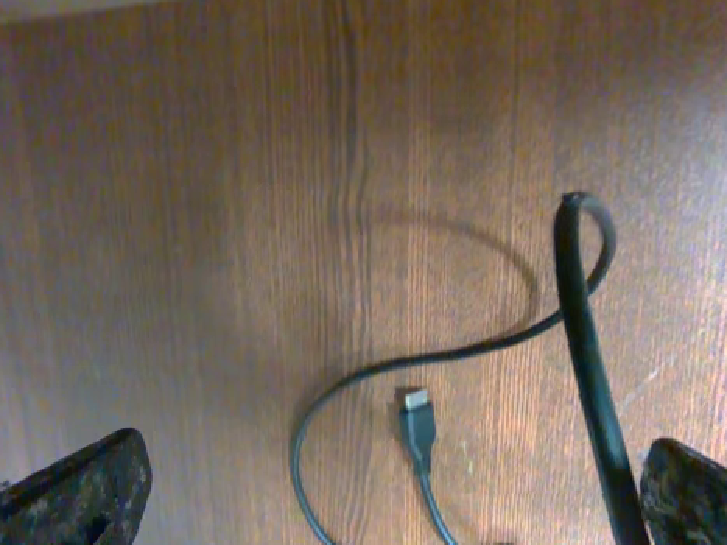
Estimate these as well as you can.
depth from camera for the spot at 87,207
Use m.
0.38 m
How far from the spot at 148,274 is the spot at 422,296? Use m.
0.20 m
What's the z-distance of the spot at 422,296 from the camera? Use m.
0.29 m
Report the depth value at the spot at 595,50. Use m.
0.24 m
How far does the spot at 316,366 sit from the spot at 595,50? Use m.
0.24 m
Estimate the distance that separates the spot at 87,207 and the spot at 209,293. Use m.
0.12 m
